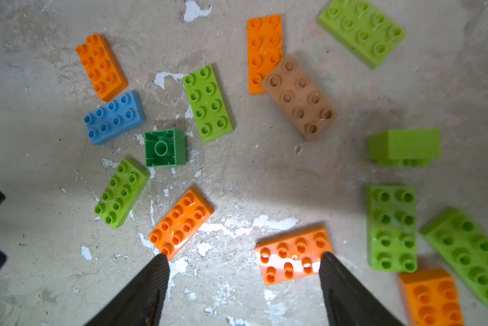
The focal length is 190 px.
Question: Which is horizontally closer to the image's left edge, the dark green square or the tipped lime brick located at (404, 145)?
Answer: The dark green square.

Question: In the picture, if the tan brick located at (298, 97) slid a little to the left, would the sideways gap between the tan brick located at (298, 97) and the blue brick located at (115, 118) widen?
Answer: No.

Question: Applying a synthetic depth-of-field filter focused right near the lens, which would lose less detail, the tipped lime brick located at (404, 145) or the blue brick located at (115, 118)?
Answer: The tipped lime brick.

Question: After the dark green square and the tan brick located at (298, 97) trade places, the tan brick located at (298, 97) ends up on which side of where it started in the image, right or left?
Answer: Left.

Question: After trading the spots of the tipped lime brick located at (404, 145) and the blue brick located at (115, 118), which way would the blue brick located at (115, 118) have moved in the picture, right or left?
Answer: Right.

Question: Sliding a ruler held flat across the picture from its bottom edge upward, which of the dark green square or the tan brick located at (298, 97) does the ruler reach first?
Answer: The dark green square.

